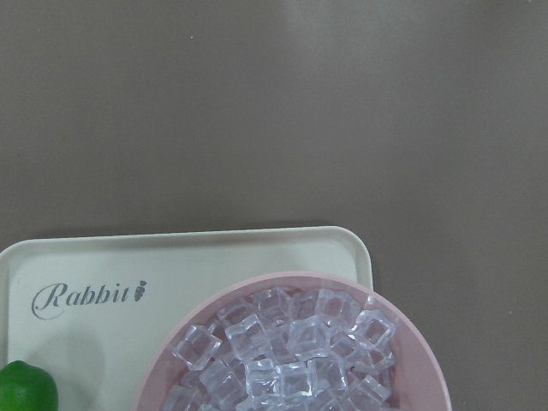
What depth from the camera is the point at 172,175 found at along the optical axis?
1.134 ft

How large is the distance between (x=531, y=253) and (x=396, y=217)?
140 millimetres

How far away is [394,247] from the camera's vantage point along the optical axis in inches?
14.38

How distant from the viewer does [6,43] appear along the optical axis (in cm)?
33.9

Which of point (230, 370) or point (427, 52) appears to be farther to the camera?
point (427, 52)

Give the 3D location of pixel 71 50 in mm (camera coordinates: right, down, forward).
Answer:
(-177, -137, 346)

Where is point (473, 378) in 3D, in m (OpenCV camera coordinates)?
(0.180, 0.155, 0.360)

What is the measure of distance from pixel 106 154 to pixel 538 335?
427 mm

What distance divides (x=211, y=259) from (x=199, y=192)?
0.059 meters

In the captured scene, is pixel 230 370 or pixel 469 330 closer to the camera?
pixel 230 370

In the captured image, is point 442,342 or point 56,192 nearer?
point 56,192

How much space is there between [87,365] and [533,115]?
475 mm

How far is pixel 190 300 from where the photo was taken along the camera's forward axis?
1.092 feet

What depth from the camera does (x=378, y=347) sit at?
279mm

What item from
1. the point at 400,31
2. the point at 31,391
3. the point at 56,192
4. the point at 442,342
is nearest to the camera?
the point at 31,391

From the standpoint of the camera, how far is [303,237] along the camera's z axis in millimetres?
354

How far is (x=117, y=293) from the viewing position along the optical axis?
0.325 metres

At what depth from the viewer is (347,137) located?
0.372 meters

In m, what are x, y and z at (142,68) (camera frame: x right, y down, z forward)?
(-0.117, -0.124, 0.353)

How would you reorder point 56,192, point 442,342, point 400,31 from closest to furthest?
point 56,192 → point 442,342 → point 400,31

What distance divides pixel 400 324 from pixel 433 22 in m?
0.307

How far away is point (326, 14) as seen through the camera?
38.5 centimetres

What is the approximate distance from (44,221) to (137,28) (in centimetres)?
18.7
